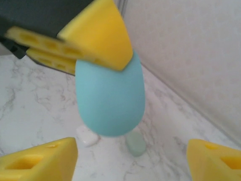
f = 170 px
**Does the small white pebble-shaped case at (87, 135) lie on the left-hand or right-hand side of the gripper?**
The small white pebble-shaped case at (87, 135)? left.

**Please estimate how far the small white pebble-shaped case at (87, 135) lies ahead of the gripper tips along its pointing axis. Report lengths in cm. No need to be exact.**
The small white pebble-shaped case at (87, 135) is 23 cm ahead.

